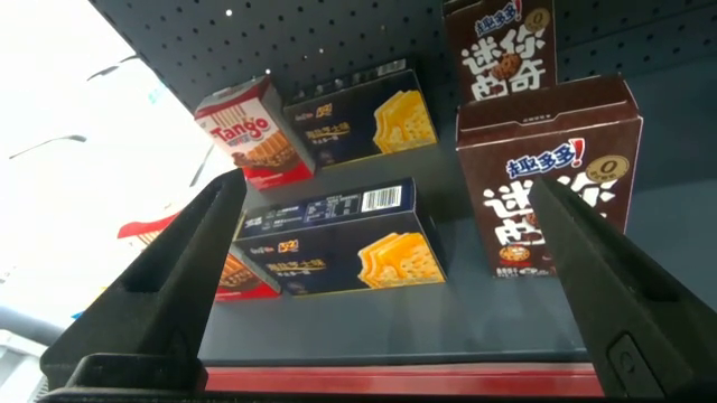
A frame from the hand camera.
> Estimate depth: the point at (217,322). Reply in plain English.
Along the camera's viewing axis, the point at (217,322) is 407 millimeters out.
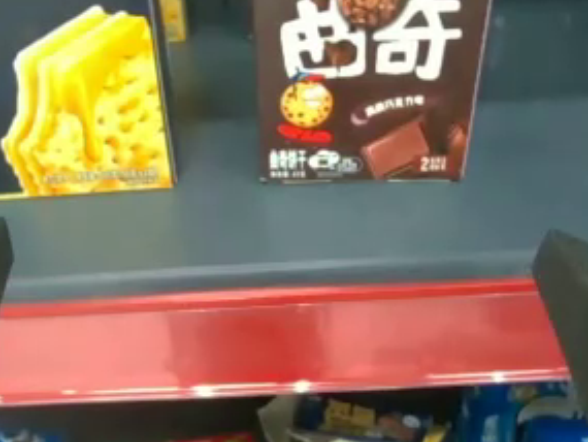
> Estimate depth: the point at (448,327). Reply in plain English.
Along the camera's viewing axis, the point at (448,327) is 265 millimeters out.
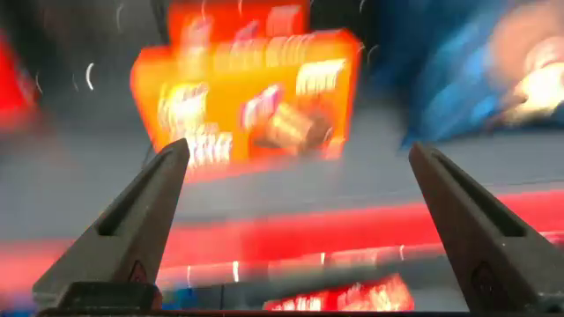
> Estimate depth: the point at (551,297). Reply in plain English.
Along the camera's viewing axis, the point at (551,297) is 62 millimeters out.
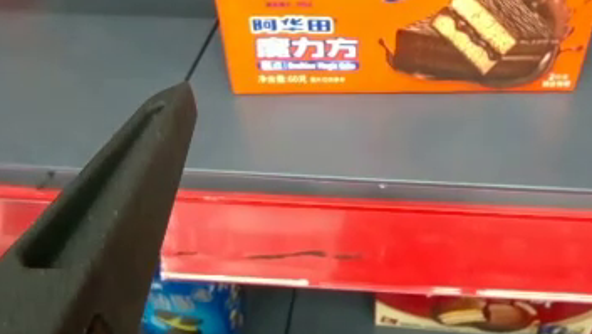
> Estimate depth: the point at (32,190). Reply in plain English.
Along the camera's viewing axis, the point at (32,190) is 258 millimeters out.
